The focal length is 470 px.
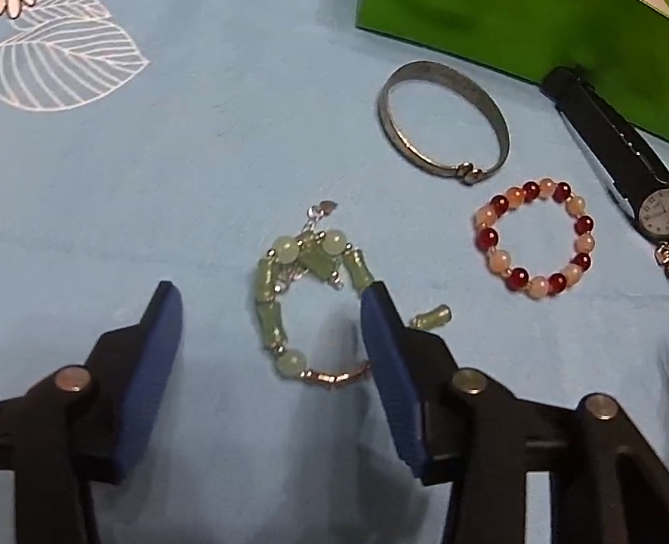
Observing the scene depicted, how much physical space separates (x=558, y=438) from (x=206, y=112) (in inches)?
6.07

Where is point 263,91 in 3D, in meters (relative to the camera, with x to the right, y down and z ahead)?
(-0.028, -0.071, 0.173)

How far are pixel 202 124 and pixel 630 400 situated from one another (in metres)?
0.204

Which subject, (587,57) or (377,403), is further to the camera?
(587,57)

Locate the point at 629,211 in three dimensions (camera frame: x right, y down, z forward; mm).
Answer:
(152, -22, 202)

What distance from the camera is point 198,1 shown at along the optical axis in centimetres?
18.7

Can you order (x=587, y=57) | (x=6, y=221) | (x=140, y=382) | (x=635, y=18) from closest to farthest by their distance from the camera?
(x=140, y=382) → (x=6, y=221) → (x=635, y=18) → (x=587, y=57)

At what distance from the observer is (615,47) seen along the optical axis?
189 millimetres

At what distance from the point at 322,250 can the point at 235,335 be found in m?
0.039

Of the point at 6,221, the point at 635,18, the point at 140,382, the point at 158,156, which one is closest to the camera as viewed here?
the point at 140,382

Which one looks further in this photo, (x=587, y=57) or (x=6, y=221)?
(x=587, y=57)

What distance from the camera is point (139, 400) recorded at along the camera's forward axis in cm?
8.2

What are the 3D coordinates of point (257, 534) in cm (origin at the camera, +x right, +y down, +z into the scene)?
(-1.8, 7.3, 11.2)

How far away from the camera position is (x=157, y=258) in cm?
13.5

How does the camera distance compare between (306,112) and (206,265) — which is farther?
(306,112)

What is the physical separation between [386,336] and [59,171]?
0.120m

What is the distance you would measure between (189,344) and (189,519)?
0.168 ft

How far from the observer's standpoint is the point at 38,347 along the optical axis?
0.374 feet

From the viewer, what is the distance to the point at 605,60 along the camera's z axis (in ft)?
0.649

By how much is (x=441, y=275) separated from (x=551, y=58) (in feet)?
0.457

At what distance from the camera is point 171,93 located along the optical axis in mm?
161

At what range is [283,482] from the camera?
4.71 inches

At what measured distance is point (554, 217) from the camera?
184 mm
